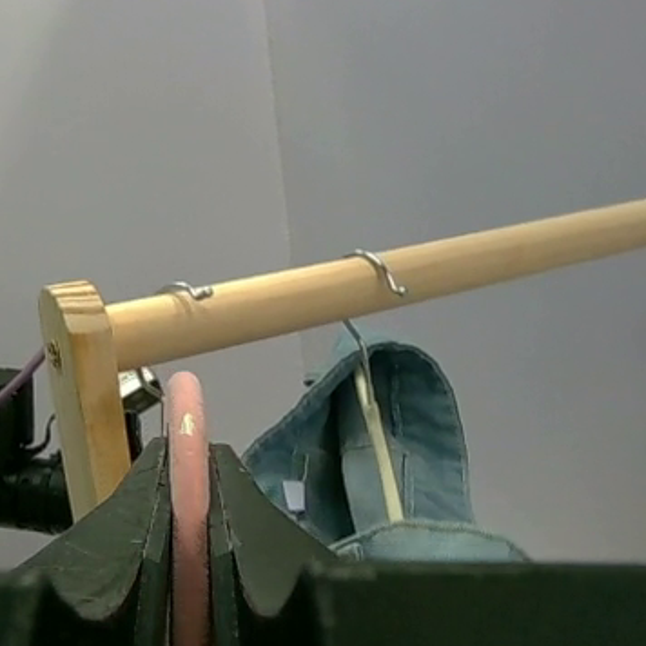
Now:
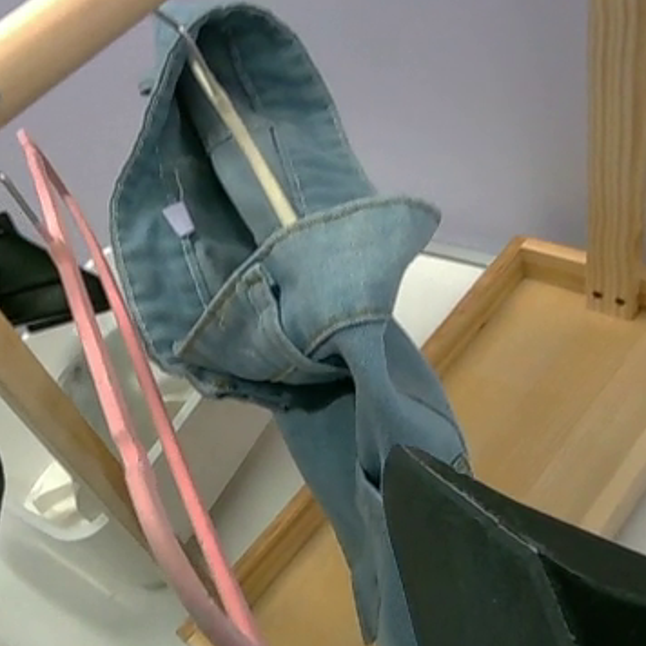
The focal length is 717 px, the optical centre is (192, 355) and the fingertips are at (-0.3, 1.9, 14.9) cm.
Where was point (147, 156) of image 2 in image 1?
[289, 433]
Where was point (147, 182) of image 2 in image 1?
[280, 453]
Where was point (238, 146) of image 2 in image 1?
[373, 452]
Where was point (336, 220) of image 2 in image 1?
[440, 532]
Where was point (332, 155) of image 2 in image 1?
[452, 499]
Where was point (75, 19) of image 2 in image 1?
[288, 299]
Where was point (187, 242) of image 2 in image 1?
[294, 517]
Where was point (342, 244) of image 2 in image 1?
[440, 553]
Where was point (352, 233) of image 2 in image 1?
[452, 548]
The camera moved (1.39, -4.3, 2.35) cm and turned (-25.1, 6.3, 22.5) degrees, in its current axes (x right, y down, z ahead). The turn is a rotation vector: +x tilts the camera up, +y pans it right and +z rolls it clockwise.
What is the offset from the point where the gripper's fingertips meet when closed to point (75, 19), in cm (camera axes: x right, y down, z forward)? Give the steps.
In image 1: (288, 299)
Lens distortion: small
Corrected for the turn = (288, 299) rotated by (25.1, -6.3, -22.5) degrees = (117, -65)
Parallax in y = -65 − 19 = -84 px
Pixels from centre = -65 − 355 = -420 px
Depth = (focal length × move down − pixels from centre × move ahead) / parallax = (717 × (-4.3) − (-420) × 2.35) / (-84) = (-3083.1 − (-987)) / (-84) = -2096.1 / (-84) = 25.0 cm
Right of the camera = (x − centre x) × depth / focal length = (75 − 192) × 25.0 / 717 = -4.1 cm
Down from the camera = (y − centre y) × depth / focal length = (19 − 355) × 25.0 / 717 = -11.7 cm
Offset = (right, down, depth) − fingertips = (-4.1, -11.7, 25.0) − (-0.3, 1.9, 14.9) = (-3.8, -13.6, 10.1) cm
Between the fingers? no
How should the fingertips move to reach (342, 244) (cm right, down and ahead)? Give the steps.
In image 1: (440, 553)
Lens distortion: small
Corrected for the turn = (440, 553) rotated by (25.1, -6.3, -22.5) degrees = (350, 147)
Parallax in y = 147 − 244 = -97 px
Pixels from centre = 147 − 355 = -208 px
Depth = (focal length × move down − pixels from centre × move ahead) / parallax = (717 × (-4.3) − (-208) × 2.35) / (-97) = (-3083.1 − (-488.8)) / (-97) = -2594.3 / (-97) = 26.7 cm
Right of the camera = (x − centre x) × depth / focal length = (342 − 192) × 26.7 / 717 = 5.6 cm
Down from the camera = (y − centre y) × depth / focal length = (244 − 355) × 26.7 / 717 = -4.1 cm
Offset = (right, down, depth) − fingertips = (5.6, -4.1, 26.7) − (-0.3, 1.9, 14.9) = (5.9, -6.0, 11.8) cm
Between the fingers? no
